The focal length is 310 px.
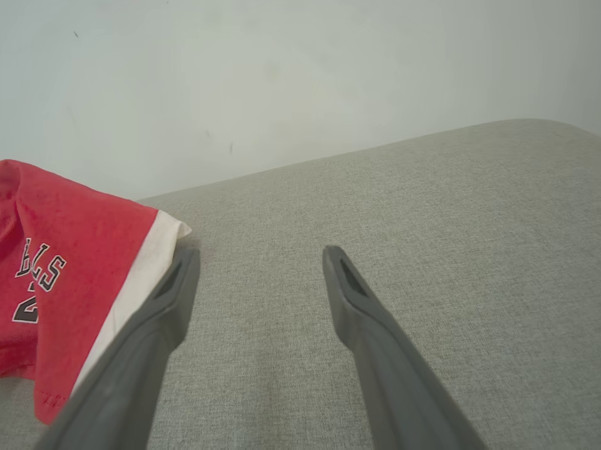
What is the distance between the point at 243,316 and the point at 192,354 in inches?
1.66

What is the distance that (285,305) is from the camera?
211mm

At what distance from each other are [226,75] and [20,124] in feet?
1.363

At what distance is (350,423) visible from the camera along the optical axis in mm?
146

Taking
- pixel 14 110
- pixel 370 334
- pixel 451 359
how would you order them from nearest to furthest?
pixel 370 334 < pixel 451 359 < pixel 14 110

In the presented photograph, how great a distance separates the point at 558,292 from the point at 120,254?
29.2 cm

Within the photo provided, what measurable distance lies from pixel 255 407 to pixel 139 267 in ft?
0.441

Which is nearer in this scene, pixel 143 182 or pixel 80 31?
pixel 80 31

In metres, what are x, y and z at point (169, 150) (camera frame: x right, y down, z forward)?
(-0.253, -0.145, 0.580)

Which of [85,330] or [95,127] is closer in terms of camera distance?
[85,330]

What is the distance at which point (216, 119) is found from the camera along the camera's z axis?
55.7cm

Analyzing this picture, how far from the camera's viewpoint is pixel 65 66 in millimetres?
494

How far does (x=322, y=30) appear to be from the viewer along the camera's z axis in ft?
1.634

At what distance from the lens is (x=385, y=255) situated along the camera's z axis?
233 millimetres

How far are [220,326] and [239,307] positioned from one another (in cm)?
2.0

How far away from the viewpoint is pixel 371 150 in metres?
0.426

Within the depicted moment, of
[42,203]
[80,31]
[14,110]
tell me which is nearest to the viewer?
[42,203]

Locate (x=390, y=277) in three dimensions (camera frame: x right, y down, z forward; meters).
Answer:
(0.063, 0.037, 0.214)

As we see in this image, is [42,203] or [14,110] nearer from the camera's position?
[42,203]

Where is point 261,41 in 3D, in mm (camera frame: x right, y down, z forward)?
(-63, -294, 500)

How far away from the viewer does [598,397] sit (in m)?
0.138

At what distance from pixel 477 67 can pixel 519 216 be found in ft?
1.328

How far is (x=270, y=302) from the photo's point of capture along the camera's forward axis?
0.214 meters
